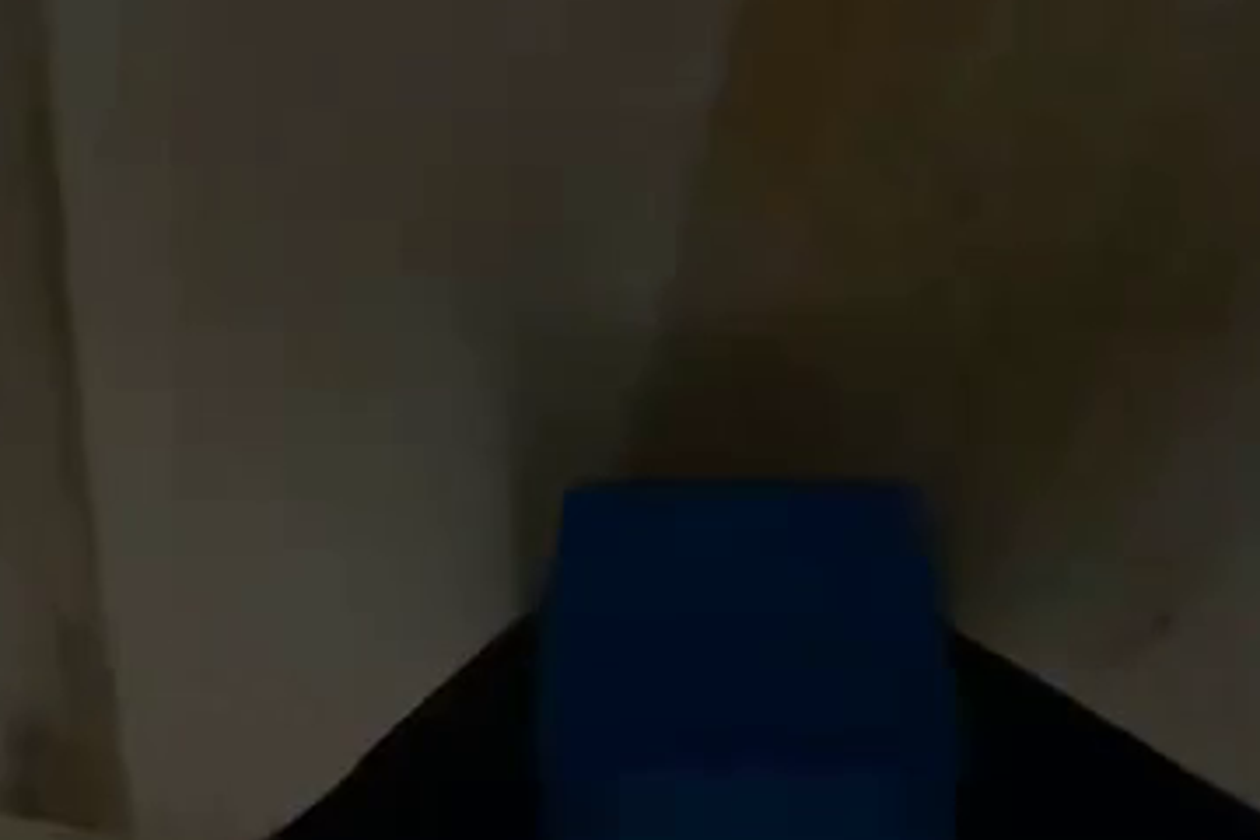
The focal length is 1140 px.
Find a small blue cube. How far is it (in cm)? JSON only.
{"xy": [743, 722], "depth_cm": 7.9}
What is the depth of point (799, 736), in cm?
7.8
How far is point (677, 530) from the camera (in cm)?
9.0
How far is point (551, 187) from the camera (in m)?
0.079
